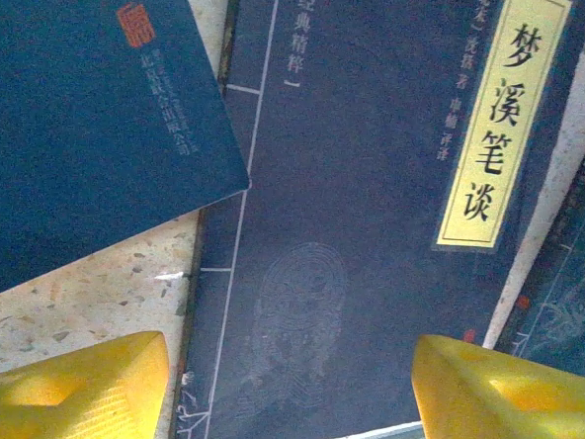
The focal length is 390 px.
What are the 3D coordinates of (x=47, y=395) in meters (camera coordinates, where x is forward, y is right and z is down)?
(0.070, -0.046, 0.033)

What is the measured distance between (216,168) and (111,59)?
0.031 m

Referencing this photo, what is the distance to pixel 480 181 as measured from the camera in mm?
142

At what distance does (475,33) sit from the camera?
12.2cm

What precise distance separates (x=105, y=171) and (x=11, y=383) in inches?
1.66

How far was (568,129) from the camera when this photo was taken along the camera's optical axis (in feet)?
0.587

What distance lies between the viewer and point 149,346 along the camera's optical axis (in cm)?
8.2

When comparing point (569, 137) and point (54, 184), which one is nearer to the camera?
point (54, 184)

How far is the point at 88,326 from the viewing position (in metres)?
0.104

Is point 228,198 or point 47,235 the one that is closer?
point 47,235

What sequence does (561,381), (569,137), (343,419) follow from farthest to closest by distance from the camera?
(569,137) → (343,419) → (561,381)

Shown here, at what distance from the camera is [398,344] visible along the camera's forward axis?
14.9cm

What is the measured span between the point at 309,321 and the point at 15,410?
0.085 m

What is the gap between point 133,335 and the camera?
8.5 centimetres

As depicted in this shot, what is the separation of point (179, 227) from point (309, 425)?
8.9cm

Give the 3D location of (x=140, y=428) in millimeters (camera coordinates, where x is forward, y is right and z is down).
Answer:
(78, -31, 43)

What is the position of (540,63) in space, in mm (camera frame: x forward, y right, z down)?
(136, 88, -55)

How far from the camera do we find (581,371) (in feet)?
0.788

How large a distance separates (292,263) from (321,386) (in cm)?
5.1

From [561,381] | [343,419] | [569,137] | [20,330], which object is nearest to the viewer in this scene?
[561,381]

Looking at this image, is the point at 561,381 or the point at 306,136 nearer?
the point at 561,381

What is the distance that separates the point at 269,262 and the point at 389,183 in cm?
4.7

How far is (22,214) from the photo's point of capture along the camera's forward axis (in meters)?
0.076
